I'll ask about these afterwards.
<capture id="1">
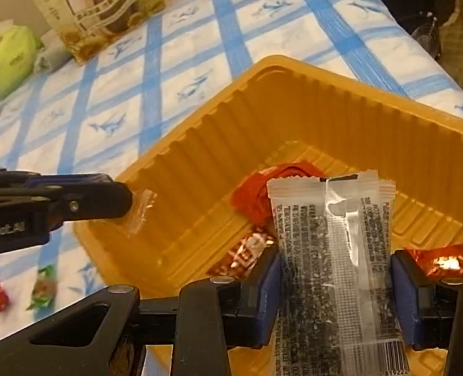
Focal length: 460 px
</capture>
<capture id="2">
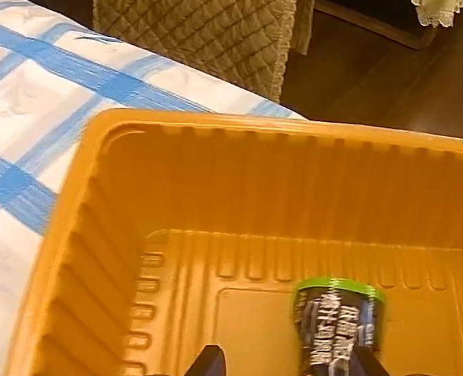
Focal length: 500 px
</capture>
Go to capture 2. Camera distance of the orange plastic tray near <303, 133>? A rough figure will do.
25 cm

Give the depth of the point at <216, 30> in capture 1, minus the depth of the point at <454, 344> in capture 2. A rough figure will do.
37 cm

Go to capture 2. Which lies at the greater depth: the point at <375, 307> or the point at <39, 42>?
the point at <39, 42>

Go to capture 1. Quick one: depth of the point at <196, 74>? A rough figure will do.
55 cm

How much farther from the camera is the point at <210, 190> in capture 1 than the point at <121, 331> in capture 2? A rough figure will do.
14 cm

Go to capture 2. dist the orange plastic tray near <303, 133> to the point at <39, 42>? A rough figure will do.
29 cm

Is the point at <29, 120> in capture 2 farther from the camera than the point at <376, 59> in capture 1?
no

